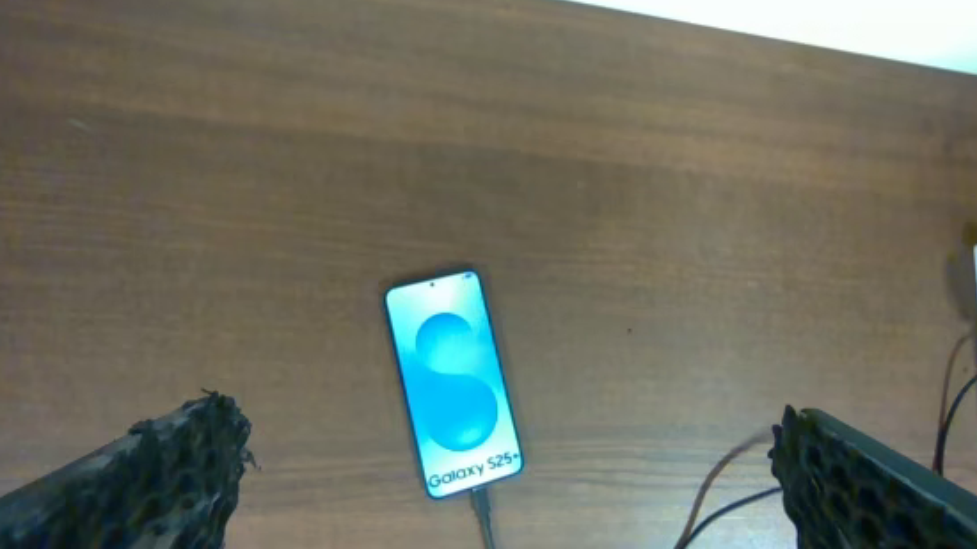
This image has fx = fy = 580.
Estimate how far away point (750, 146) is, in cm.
55.1
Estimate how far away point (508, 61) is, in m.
0.505
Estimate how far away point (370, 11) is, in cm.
48.1
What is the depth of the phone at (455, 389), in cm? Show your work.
Real size ≈ 15.8 cm
Opposite edges: (430, 279), (477, 485)
Apparent size = √((477 − 430)² + (485 − 279)²) = 211 px
Distance = focal length × real size / apparent size = 580 × 15.8 / 211 = 43.4 cm
